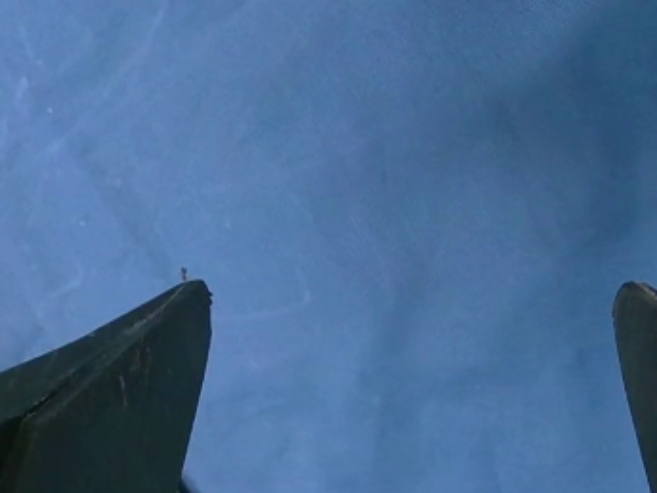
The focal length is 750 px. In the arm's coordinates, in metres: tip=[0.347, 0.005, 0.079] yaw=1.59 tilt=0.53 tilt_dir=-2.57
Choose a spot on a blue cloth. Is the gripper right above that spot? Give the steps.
Blue cloth: at (333, 25)
Where the gripper would land: (486, 173)
Error right in the picture ≈ -0.043 m
Error up in the picture ≈ 0.038 m
Picture right, in the arm's axes = (cos(yaw), sin(yaw)) = (cos(1.59), sin(1.59)) = (-0.019, 1.000)
Picture up, in the arm's axes = (-sin(yaw), cos(yaw)) = (-1.000, -0.019)
Move = error right · picture right + error up · picture up = -0.043 · (-0.019, 1.000) + 0.038 · (-1.000, -0.019) = (-0.037, -0.044) m
Target = tip + move = (0.347, 0.005) + (-0.037, -0.044) = (0.310, -0.039) m
Distance to move = √((-0.037)² + (-0.044)²) = 0.057 m
Lined up (within 0.02 m)? 0.057 ≥ 0.02, so no
